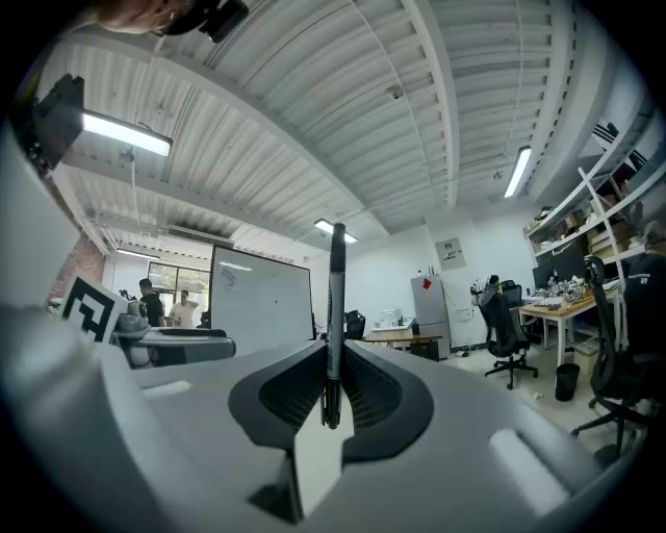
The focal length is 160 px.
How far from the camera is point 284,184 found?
2.033 metres

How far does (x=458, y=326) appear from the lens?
229.4 centimetres

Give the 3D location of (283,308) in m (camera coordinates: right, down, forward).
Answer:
(-0.521, 0.438, 1.494)

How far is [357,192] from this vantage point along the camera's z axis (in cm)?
234.3

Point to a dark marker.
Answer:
(335, 313)

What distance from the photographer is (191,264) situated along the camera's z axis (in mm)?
3826

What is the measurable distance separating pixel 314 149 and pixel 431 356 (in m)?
3.041

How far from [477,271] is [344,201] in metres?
2.680

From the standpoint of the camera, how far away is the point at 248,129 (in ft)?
3.801

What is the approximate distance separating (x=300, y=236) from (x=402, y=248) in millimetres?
2339

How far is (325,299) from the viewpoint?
173.48 inches

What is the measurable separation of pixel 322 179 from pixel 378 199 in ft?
3.519

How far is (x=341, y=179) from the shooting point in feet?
6.341

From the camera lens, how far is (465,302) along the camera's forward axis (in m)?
2.295

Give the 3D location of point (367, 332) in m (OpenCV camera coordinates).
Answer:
(0.756, 1.598, 3.494)

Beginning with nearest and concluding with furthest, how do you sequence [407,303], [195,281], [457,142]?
[457,142] < [407,303] < [195,281]

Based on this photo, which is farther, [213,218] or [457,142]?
[213,218]

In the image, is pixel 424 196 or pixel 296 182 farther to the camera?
pixel 424 196
